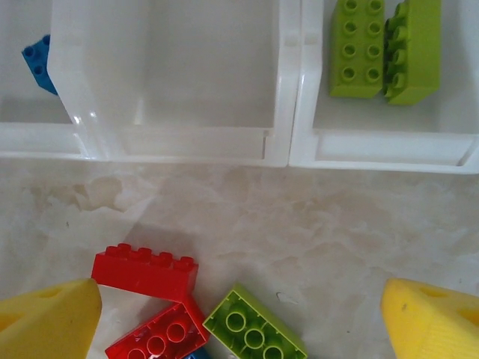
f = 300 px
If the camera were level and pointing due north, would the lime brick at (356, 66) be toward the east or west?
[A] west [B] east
B
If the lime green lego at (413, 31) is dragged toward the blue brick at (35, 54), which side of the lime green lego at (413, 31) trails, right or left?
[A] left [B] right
B
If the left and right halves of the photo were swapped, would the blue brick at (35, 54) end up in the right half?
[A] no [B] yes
B
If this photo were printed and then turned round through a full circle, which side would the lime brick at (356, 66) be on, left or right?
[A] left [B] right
B
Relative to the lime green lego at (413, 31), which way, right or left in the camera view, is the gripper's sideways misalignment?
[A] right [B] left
B
